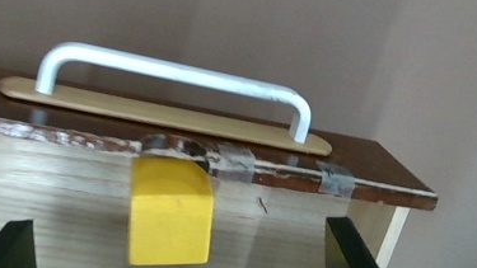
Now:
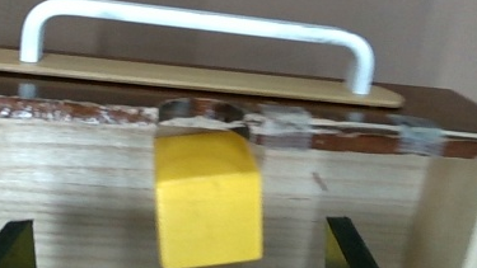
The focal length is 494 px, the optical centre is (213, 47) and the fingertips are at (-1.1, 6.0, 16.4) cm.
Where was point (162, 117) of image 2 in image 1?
[143, 148]
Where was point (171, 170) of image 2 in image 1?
[144, 187]
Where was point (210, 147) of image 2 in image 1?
[177, 172]
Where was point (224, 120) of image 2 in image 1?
[190, 153]
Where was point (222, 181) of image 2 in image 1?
[183, 199]
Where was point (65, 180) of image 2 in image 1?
[56, 185]
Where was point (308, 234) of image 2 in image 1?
[248, 247]
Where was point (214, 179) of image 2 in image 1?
[177, 198]
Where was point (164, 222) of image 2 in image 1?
[135, 228]
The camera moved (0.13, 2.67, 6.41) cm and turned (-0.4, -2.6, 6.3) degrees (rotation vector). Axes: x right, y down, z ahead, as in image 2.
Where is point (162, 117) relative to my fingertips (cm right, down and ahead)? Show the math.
Match in image 1: (143, 148)
Lens distortion: small
With the camera's turn undone = (143, 148) rotated by (0.4, 2.6, -6.3) degrees = (177, 150)
Parallax in y = 150 - 117 = 33 px
Pixels from centre = 150 - 47 = 103 px
Depth = (focal length × move down - pixels from centre × move ahead) / parallax = (494 × 2.67 - 103 × 6.41) / 33 = (1318.98 - 660.23) / 33 = 658.75 / 33 = 20.0 cm
Right of the camera = (x - centre x) × depth / focal length = (162 - 213) × 20.0 / 494 = -2.1 cm
Down from the camera = (y - centre y) × depth / focal length = (117 - 47) × 20.0 / 494 = 2.8 cm
Offset = (right, down, depth) - fingertips = (-2.1, 2.8, 20.0) - (-1.1, 6.0, 16.4) = (-1.0, -3.2, 3.6) cm
If I closed now, would that point be between the fingertips? no
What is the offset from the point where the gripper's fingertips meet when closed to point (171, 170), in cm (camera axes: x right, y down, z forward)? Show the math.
Match in image 1: (144, 187)
Lens distortion: small
With the camera's turn undone = (144, 187) rotated by (0.4, 2.6, -6.3) degrees = (182, 188)
Parallax in y = 188 - 170 = 18 px
Pixels from centre = 188 - 47 = 141 px
Depth = (focal length × move down - pixels from centre × move ahead) / parallax = (494 × 2.67 - 141 × 6.41) / 18 = (1318.98 - 903.81) / 18 = 415.17 / 18 = 23.1 cm
Right of the camera = (x - centre x) × depth / focal length = (171 - 213) × 23.1 / 494 = -2.0 cm
Down from the camera = (y - centre y) × depth / focal length = (170 - 47) × 23.1 / 494 = 5.8 cm
Offset = (right, down, depth) - fingertips = (-2.0, 5.8, 23.1) - (-1.1, 6.0, 16.4) = (-0.9, -0.2, 6.7) cm
If I closed now, would that point be between the fingertips? no
